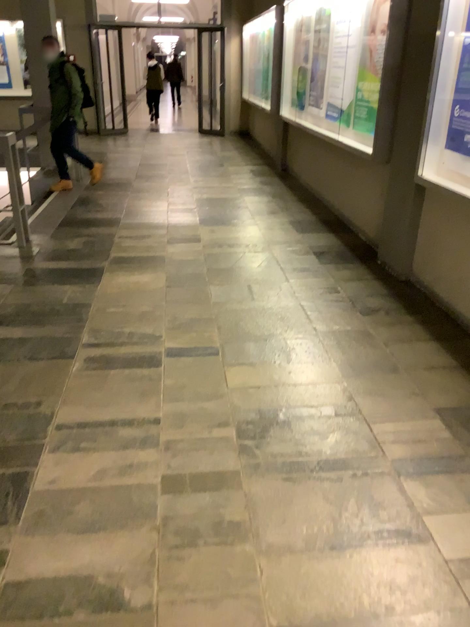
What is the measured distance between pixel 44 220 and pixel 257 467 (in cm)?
366

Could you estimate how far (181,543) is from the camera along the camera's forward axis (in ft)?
5.42

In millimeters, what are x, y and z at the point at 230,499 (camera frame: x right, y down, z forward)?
(-14, 678, 1827)

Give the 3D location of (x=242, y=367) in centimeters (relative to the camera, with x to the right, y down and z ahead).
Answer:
(4, 31, 265)

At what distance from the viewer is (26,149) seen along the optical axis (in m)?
4.31

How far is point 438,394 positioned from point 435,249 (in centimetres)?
126

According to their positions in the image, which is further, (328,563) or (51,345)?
(51,345)

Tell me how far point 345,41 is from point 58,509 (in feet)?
14.7

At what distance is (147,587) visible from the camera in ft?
4.97

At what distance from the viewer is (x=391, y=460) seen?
204cm

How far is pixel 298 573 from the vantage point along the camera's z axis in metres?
1.57

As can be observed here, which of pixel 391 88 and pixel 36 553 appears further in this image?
pixel 391 88

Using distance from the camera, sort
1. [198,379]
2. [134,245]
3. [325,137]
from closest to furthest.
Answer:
[198,379], [134,245], [325,137]

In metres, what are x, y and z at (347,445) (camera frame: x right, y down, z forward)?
(0.46, 0.57, 2.12)

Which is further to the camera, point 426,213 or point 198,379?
point 426,213

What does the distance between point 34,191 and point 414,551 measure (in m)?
4.26

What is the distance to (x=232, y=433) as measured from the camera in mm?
2164

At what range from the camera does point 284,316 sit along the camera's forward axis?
321 cm

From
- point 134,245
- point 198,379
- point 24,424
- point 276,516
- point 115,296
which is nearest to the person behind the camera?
point 276,516

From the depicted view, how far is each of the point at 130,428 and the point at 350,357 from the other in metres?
1.23

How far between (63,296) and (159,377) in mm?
1231

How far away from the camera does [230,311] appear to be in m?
3.24

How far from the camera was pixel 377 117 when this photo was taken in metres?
3.93
